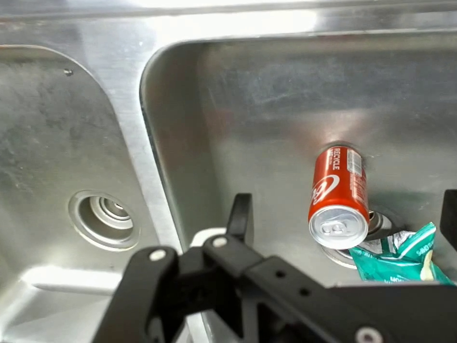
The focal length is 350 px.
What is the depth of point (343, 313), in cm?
7.5
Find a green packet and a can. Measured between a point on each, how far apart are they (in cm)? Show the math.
Green packet: at (400, 264), depth ≈ 40.0 cm
Can: at (338, 219), depth ≈ 31.9 cm
Difference across the image ≈ 10.5 cm
Depth difference = 40.0 − 31.9 = 8.1 cm
Total distance = √(difference across the image² + depth difference²) = √(10.5² + 8.1²) = 13.3 cm
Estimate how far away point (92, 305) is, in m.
0.554
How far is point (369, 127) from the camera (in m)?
0.376
